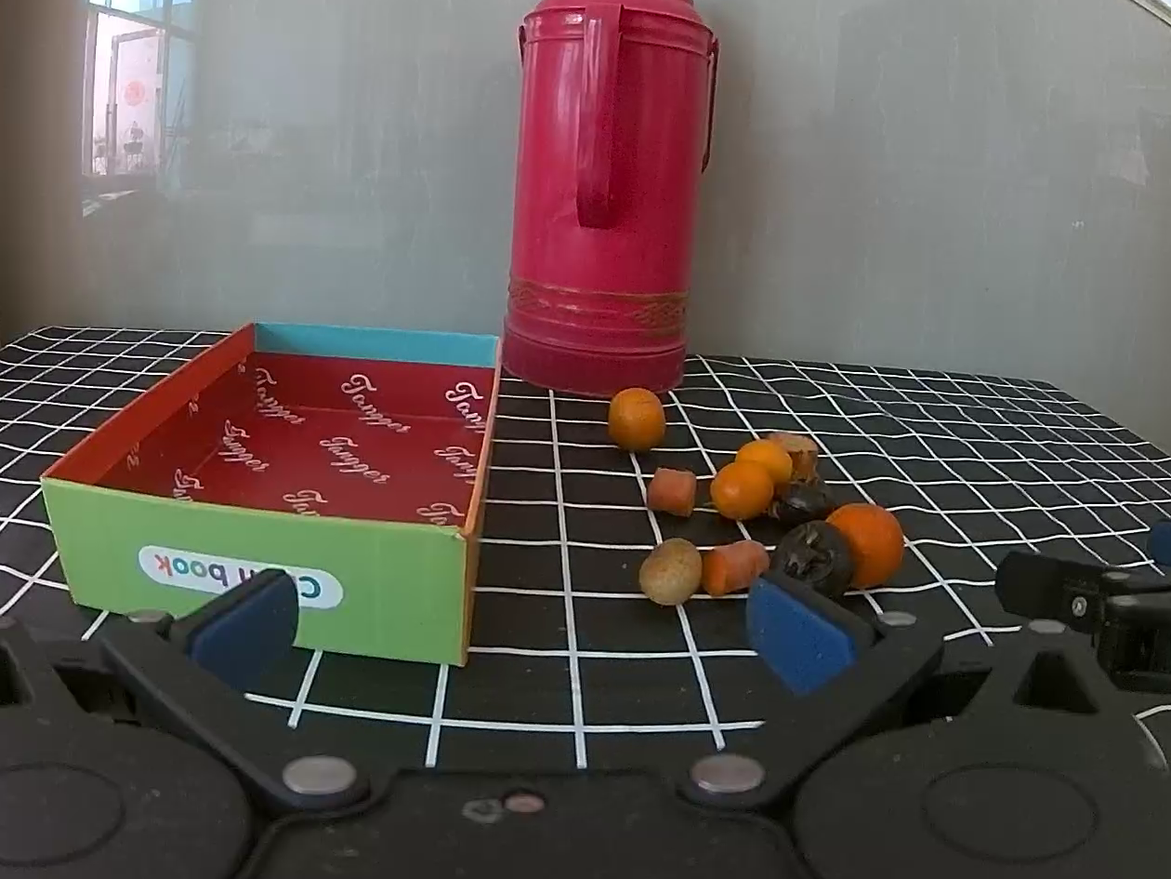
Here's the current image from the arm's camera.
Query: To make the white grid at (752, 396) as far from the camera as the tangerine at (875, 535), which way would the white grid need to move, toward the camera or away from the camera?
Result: toward the camera
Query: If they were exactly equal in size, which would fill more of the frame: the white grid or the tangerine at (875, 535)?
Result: the tangerine
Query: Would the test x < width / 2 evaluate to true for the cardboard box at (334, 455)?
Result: yes
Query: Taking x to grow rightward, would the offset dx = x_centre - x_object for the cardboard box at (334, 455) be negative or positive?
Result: positive
